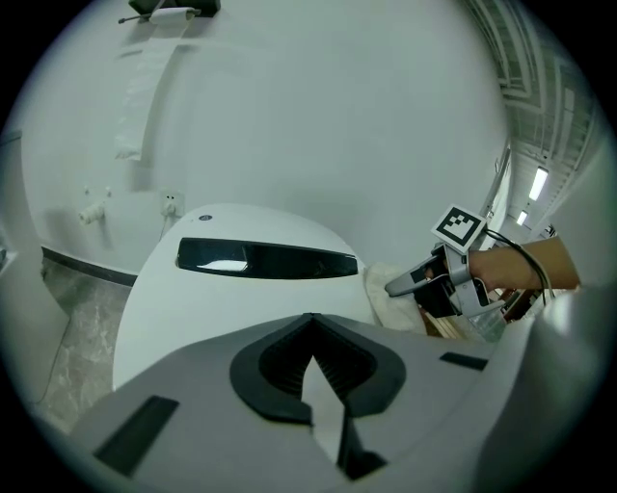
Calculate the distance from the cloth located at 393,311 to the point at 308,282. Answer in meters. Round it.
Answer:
It comes to 0.15 m.
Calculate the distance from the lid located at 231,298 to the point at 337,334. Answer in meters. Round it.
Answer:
It comes to 0.13 m.
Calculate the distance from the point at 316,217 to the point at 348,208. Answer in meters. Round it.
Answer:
It comes to 0.13 m.
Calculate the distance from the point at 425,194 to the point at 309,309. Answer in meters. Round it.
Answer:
It comes to 0.84 m.
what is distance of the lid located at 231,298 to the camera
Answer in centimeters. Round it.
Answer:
Close to 15 cm.
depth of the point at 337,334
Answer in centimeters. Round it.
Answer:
It's 8 cm away.
